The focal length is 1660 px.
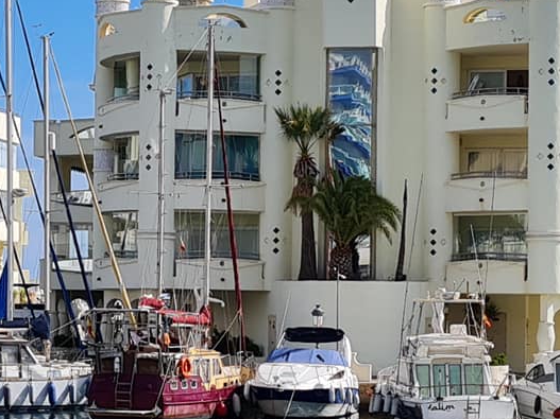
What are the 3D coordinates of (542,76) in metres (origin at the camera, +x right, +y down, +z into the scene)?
(10.01, -5.08, 64.69)

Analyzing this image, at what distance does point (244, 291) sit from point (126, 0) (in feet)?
47.4

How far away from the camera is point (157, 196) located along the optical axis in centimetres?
6245

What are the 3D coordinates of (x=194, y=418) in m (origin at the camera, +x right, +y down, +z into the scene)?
(-2.62, 6.46, 51.04)

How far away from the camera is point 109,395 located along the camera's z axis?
162 feet

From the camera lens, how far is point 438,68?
2628 inches

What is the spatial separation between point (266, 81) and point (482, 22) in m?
8.82

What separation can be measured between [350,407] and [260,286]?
13839 millimetres

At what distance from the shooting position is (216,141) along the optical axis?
6697 cm

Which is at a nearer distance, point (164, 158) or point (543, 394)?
point (543, 394)

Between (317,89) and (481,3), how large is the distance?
7.21m

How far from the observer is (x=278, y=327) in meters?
65.2

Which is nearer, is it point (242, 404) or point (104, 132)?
point (242, 404)

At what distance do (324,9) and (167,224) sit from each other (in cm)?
1052

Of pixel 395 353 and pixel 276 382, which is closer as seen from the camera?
pixel 276 382

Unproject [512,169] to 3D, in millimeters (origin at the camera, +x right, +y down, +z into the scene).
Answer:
(9365, -1621, 68037)

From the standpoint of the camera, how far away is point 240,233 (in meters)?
68.0

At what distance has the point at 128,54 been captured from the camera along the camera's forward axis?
68.0 metres

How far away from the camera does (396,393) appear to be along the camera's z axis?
2089 inches

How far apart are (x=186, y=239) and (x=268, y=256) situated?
3.39m

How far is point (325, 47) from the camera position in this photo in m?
66.0
